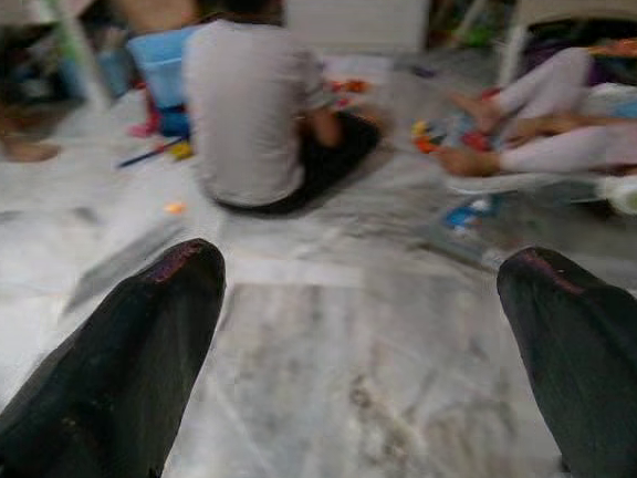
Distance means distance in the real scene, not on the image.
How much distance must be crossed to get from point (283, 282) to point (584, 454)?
1.004 meters

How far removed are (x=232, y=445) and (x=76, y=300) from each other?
52.3cm

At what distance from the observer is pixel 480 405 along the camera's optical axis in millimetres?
868

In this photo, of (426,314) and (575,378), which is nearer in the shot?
(575,378)

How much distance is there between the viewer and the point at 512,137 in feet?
3.466

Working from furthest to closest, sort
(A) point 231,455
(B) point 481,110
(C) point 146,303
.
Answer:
(B) point 481,110
(A) point 231,455
(C) point 146,303

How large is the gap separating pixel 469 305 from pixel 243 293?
1.708ft

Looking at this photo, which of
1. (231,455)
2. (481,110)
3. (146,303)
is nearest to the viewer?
(146,303)

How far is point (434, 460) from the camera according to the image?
804mm

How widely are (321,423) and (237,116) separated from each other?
2.254ft

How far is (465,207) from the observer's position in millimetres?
1146

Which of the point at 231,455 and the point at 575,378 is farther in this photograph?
the point at 231,455

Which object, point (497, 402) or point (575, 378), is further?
point (497, 402)

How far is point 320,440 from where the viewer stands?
2.705 feet

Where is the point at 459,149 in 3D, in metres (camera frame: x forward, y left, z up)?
(0.998, -0.316, 0.200)

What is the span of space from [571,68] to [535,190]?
32.5 cm

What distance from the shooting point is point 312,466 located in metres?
0.797

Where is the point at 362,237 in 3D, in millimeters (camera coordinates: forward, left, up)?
(1169, -114, 4)

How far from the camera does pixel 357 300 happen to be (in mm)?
1029

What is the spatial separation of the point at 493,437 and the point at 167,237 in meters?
0.895

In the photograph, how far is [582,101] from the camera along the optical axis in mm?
1064

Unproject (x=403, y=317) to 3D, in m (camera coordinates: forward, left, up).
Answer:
(0.998, -0.189, -0.174)

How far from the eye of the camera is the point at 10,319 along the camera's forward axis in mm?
1015
